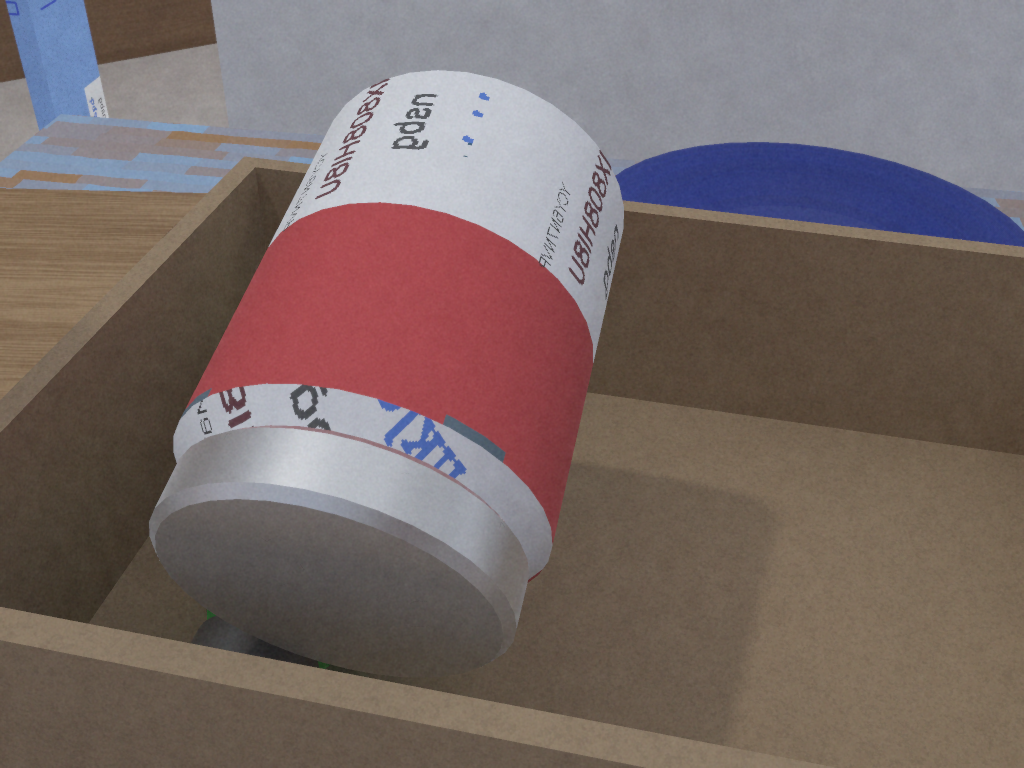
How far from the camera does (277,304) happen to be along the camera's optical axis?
0.19 meters

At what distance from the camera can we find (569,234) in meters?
0.22

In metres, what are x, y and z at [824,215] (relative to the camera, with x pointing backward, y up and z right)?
(-0.480, 0.077, 0.144)

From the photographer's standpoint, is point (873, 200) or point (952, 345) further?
point (873, 200)

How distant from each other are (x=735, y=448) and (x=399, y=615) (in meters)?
0.18

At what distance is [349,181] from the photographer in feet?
0.69

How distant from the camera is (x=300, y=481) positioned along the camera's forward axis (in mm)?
166

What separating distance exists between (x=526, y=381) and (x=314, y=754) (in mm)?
77

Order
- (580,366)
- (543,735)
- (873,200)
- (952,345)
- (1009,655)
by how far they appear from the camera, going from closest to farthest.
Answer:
1. (543,735)
2. (580,366)
3. (1009,655)
4. (952,345)
5. (873,200)

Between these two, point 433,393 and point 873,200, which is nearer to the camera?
point 433,393

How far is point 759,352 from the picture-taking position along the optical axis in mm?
344

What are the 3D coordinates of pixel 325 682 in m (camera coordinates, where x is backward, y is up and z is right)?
(-0.180, -0.051, -0.032)

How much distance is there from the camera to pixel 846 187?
0.49 metres

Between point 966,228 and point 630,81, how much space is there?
1.182ft

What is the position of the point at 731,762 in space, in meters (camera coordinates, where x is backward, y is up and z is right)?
(-0.169, -0.061, 0.036)

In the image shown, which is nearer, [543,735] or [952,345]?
[543,735]

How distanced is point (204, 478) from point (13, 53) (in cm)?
317.6

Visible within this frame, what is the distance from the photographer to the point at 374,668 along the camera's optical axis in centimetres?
21.5

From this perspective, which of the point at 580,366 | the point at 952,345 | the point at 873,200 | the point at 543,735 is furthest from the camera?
the point at 873,200

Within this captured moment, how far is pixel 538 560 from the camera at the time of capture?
20.1 centimetres

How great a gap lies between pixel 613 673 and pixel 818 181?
0.30 meters

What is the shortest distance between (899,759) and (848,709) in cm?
1.7

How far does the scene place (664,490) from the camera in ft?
1.08
